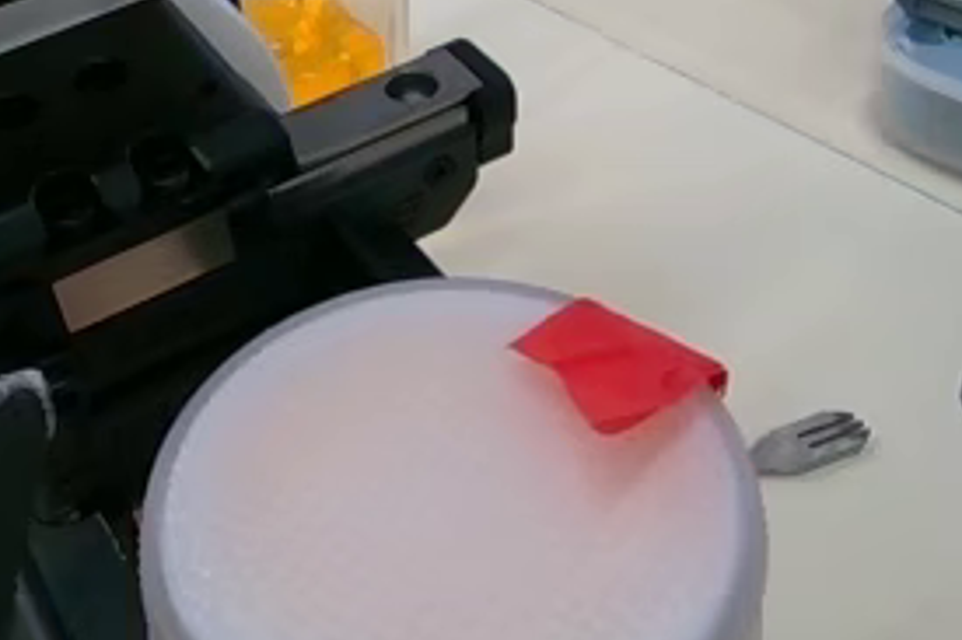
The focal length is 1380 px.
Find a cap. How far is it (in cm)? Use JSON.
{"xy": [453, 620], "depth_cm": 8.3}
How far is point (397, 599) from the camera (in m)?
0.084
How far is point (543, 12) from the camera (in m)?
0.492
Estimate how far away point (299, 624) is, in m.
0.083
